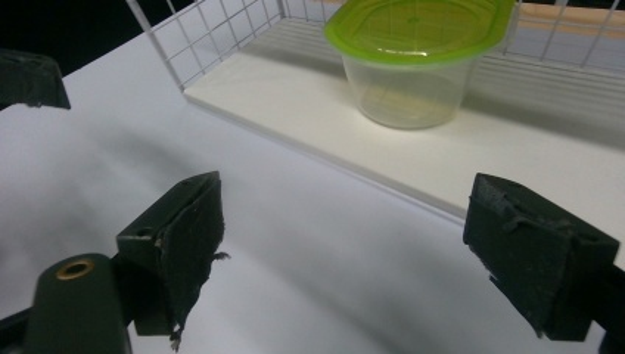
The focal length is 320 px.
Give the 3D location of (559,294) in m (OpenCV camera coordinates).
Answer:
(0.050, 0.024, 0.064)

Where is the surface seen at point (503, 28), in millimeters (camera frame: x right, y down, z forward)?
(102, -79, 169)

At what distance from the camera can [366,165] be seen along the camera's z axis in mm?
207

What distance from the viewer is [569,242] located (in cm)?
6.1

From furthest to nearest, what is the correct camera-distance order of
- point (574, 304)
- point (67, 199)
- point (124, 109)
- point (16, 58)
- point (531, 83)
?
point (124, 109) > point (67, 199) > point (531, 83) > point (16, 58) > point (574, 304)

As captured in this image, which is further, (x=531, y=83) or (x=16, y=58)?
(x=531, y=83)

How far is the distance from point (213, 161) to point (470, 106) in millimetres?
196

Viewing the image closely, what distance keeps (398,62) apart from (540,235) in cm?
12.7

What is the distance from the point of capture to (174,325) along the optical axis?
6.8 cm

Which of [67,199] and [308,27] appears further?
[308,27]

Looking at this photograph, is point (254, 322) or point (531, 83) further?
point (531, 83)

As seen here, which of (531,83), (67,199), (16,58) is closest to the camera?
(16,58)

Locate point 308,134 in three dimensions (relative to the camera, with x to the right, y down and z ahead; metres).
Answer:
(-0.002, -0.031, 0.236)

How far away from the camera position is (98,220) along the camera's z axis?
9.25 inches

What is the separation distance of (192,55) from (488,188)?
36.4 cm

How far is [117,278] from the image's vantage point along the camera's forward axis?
63 mm

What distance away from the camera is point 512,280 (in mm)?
76

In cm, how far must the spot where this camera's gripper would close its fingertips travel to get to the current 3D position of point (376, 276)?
8.1

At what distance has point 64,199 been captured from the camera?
256 millimetres

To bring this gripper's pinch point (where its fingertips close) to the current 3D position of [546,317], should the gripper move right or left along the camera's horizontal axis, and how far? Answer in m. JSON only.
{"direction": "right", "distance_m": 0.040}

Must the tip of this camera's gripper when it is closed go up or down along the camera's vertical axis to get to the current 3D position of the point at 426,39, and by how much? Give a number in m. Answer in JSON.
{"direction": "up", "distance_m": 0.084}

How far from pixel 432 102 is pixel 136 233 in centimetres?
18.4

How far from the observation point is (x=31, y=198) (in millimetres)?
264

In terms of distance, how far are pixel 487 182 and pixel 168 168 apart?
0.237 m

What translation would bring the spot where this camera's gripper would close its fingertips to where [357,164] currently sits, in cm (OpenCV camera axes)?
(2.1, -1.4, 9.7)

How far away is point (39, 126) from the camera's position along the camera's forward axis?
33.7cm

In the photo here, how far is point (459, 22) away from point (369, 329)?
17.5cm
